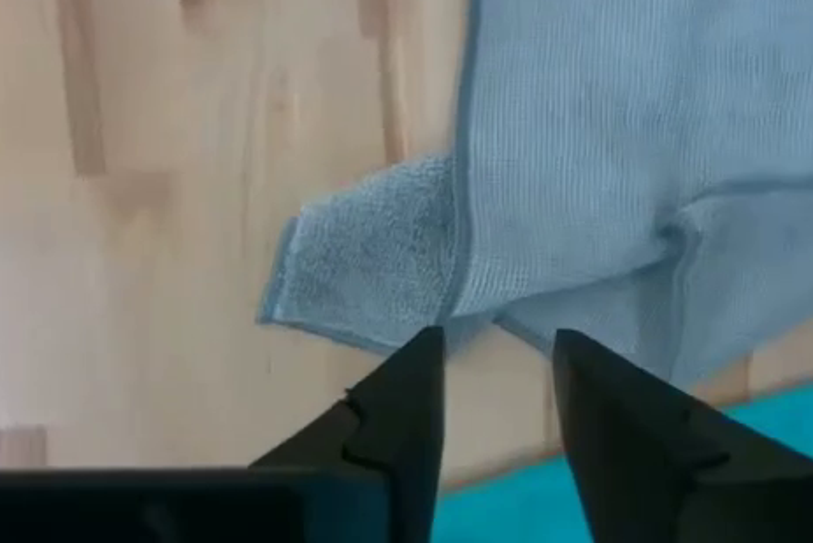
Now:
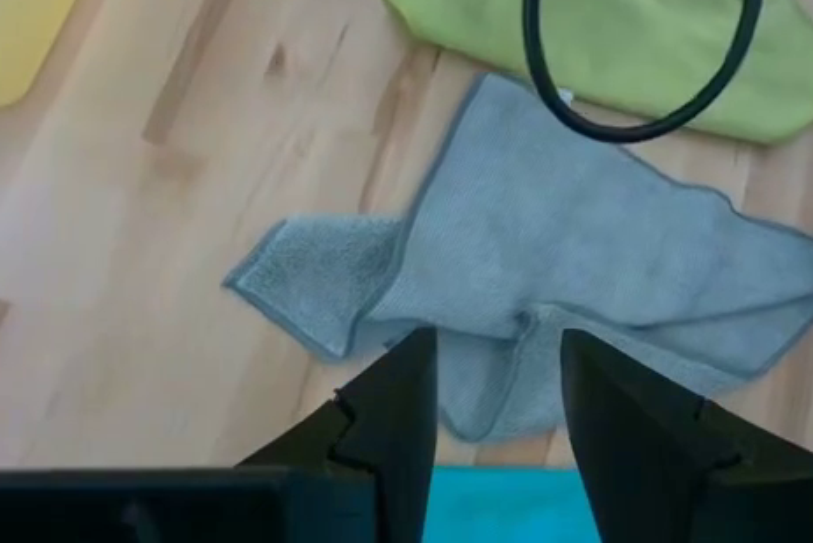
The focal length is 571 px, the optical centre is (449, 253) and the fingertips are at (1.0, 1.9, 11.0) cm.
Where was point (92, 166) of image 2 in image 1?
[41, 234]
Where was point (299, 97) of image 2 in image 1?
[243, 27]
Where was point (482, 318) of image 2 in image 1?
[610, 255]
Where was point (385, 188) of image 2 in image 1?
[413, 111]
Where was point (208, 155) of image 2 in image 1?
[167, 164]
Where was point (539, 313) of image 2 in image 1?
[692, 218]
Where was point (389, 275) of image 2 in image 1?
[461, 241]
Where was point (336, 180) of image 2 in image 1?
[343, 123]
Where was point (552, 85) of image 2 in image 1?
out of view
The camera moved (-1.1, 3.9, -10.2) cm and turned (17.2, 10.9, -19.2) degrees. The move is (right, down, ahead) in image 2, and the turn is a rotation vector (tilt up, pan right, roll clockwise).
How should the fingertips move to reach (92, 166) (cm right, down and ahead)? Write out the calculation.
Same point in image 1: (41, 234)
Lens distortion: small
Corrected for the turn = (41, 234) rotated by (-17.2, -10.9, 19.2) degrees = (-143, 238)
Shift in x = -143 - 92 = -235 px
Pixels from centre = -143 - 449 = -592 px
Depth = (focal length × move right - pixels from centre × move ahead) / shift = (571 × (-1.1) - (-592) × (-10.2)) / (-235) = (-628.1 - 6038.4) / (-235) = -6666.5 / (-235) = 28.4 cm
Right of the camera ≈ -18.0 cm
Down from the camera ≈ -4.4 cm
Offset = (right, down, depth) - fingertips = (-18.0, -4.4, 28.4) - (1.0, 1.9, 11.0) = (-19.0, -6.3, 17.4) cm
Between the fingers? no
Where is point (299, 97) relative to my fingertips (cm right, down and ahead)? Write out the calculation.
Same point in image 1: (243, 27)
Lens distortion: small
Corrected for the turn = (243, 27) rotated by (-17.2, -10.9, 19.2) degrees = (196, 126)
Shift in x = 196 - 299 = -103 px
Pixels from centre = 196 - 449 = -253 px
Depth = (focal length × move right - pixels from centre × move ahead) / shift = (571 × (-1.1) - (-253) × (-10.2)) / (-103) = (-628.1 - 2580.6) / (-103) = -3208.7 / (-103) = 31.2 cm
Right of the camera = (x - centre x) × depth / focal length = (299 - 449) × 31.2 / 571 = -8.2 cm
Down from the camera = (y - centre y) × depth / focal length = (97 - 253) × 31.2 / 571 = -8.5 cm
Offset = (right, down, depth) - fingertips = (-8.2, -8.5, 31.2) - (1.0, 1.9, 11.0) = (-9.2, -10.4, 20.2) cm
Between the fingers? no
